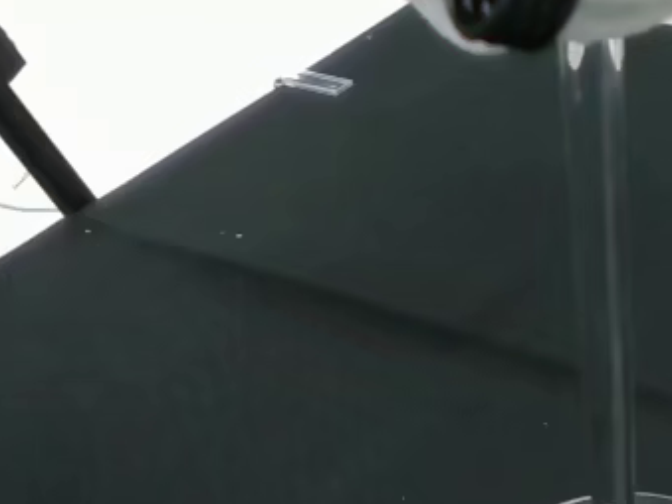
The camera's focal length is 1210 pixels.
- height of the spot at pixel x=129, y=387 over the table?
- It's 0.0cm up.
